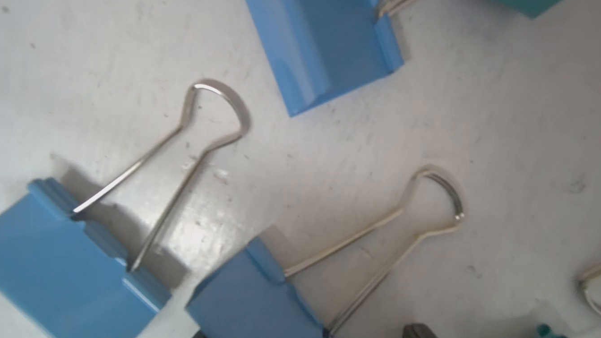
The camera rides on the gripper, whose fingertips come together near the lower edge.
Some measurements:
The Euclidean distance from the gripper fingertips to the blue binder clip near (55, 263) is 7 centimeters.
